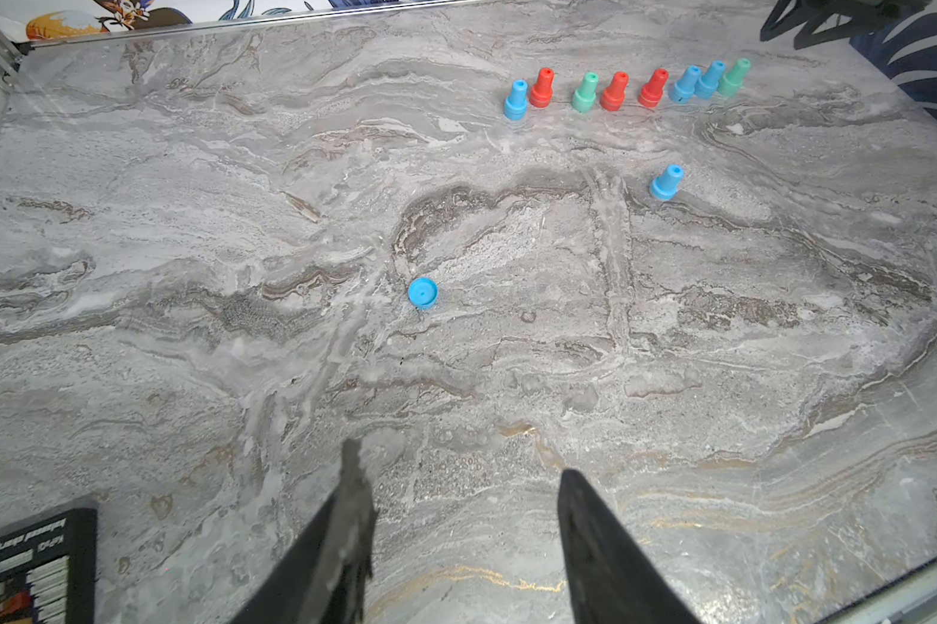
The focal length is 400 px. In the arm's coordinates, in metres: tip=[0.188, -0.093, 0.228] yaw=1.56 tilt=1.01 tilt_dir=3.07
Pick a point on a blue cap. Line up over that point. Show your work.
Blue cap: at (423, 288)
Where the gripper would land: (438, 513)
Gap right in the image ≈ -0.018 m
Gap up in the image ≈ 0.164 m
Image right, in the arm's axes = (cos(yaw), sin(yaw)) = (cos(1.56), sin(1.56)) = (0.011, 1.000)
Image up, in the arm's axes = (-sin(yaw), cos(yaw)) = (-1.000, 0.011)
Move = gap right × image right + gap up × image up = -0.018 × (0.011, 1.000) + 0.164 × (-1.000, 0.011) = (-0.164, -0.016) m
Goal = tip + move = (0.188, -0.093) + (-0.164, -0.016) = (0.024, -0.109) m
Length of the move = √((-0.164)² + (-0.016)²) = 0.165 m
Lined up already (within 0.02 m)? 0.165 ≥ 0.02, so no
